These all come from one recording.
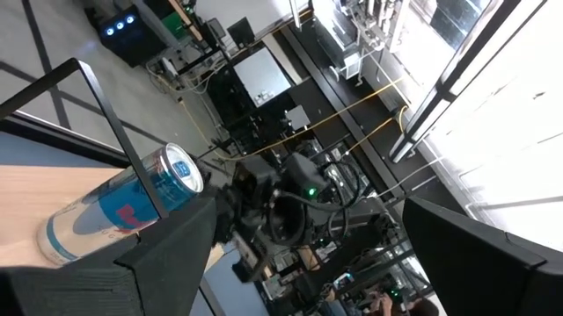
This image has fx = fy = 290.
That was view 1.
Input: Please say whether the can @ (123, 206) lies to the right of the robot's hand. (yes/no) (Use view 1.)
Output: No.
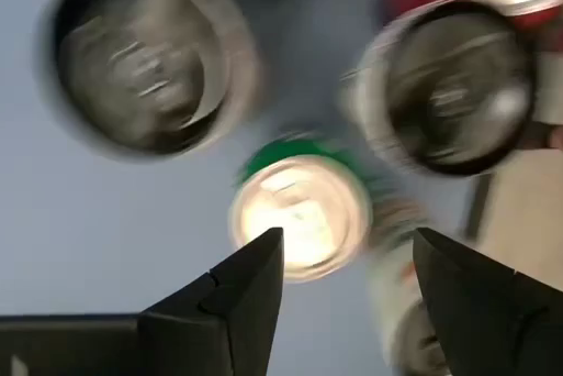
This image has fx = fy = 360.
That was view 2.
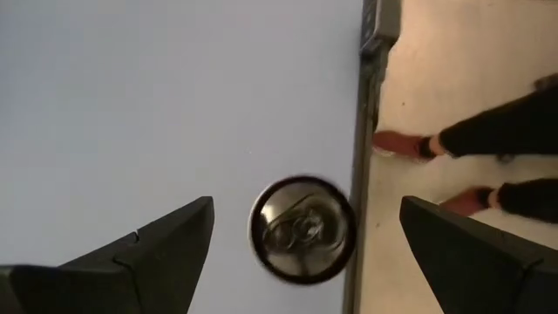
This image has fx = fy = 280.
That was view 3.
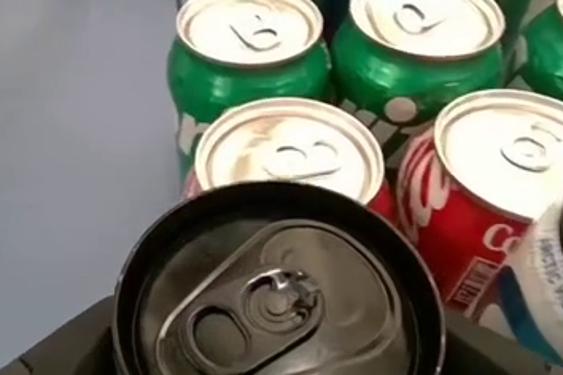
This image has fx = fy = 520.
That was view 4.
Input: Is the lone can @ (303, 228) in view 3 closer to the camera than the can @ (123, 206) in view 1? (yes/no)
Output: Yes.
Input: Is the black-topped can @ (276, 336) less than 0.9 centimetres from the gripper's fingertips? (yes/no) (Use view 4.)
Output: No.
